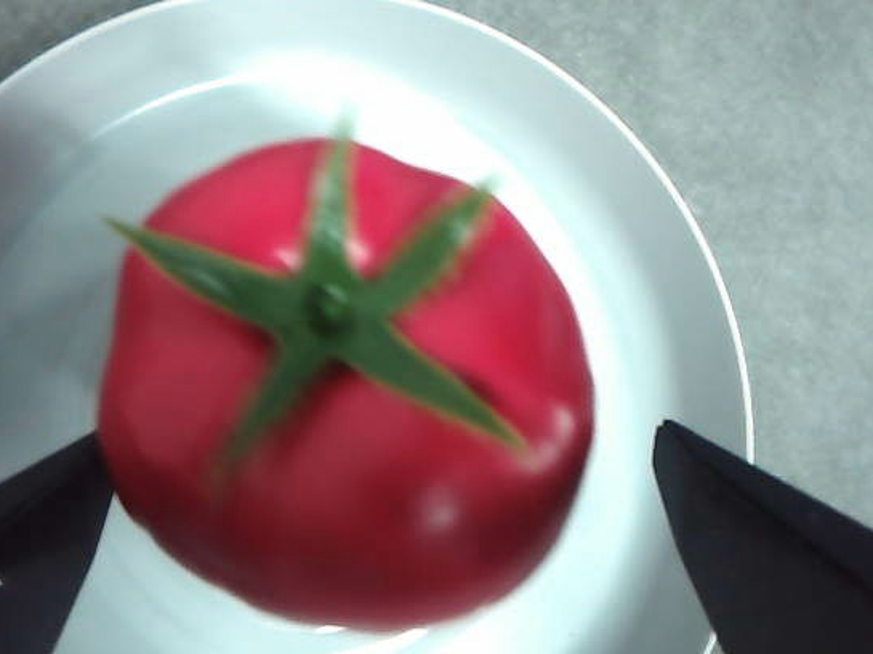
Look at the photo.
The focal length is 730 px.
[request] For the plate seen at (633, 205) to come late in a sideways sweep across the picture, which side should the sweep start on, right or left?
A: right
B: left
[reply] B
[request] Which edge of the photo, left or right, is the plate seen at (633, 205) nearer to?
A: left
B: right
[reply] B
